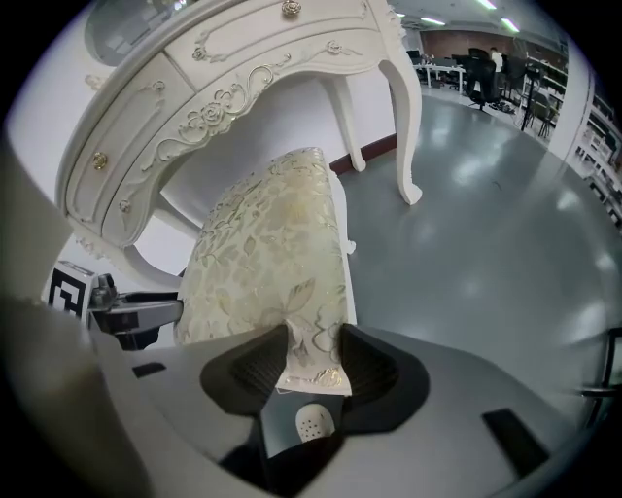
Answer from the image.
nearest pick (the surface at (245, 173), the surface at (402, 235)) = surface at (402, 235)
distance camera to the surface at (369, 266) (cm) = 53
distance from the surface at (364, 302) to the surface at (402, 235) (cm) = 30
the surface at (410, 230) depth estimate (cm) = 52
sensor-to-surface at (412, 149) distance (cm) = 40
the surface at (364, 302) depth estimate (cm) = 48
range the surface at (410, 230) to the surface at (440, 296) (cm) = 27
